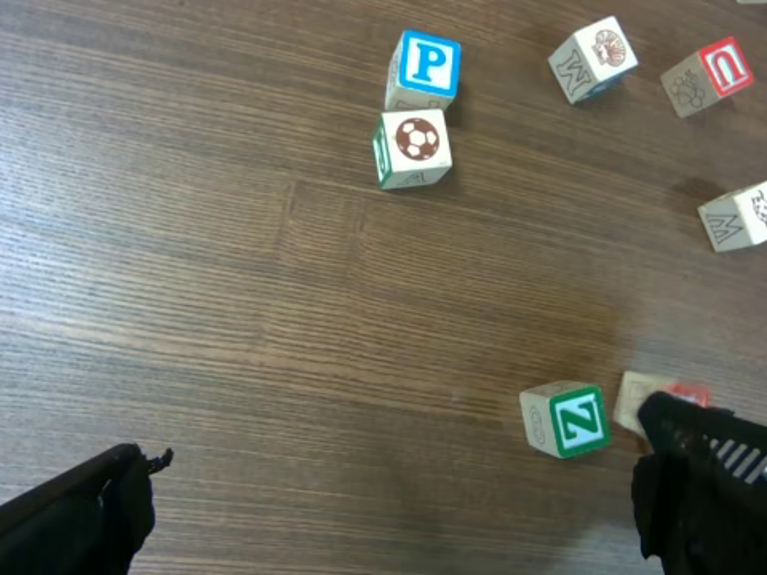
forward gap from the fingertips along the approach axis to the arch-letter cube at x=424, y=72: 201 mm
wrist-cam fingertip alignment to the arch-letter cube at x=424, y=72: Right 11 mm, up 56 mm
